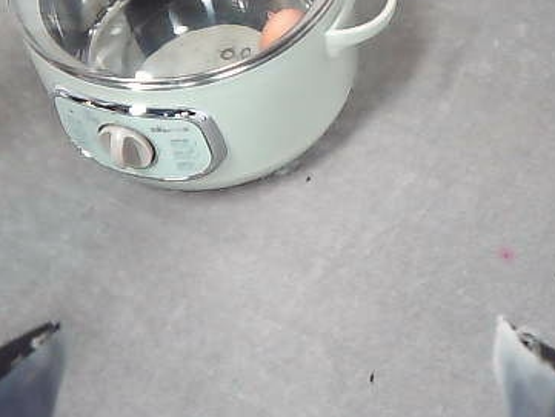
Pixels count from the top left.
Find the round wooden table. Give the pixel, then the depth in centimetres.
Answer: I don't see a round wooden table.
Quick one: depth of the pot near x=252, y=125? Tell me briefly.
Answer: It's about 46.4 cm away.
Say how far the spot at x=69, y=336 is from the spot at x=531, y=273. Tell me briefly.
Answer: Looks like 32.4 cm.
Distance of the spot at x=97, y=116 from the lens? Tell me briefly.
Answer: The camera is 45.6 cm from the spot at x=97, y=116.
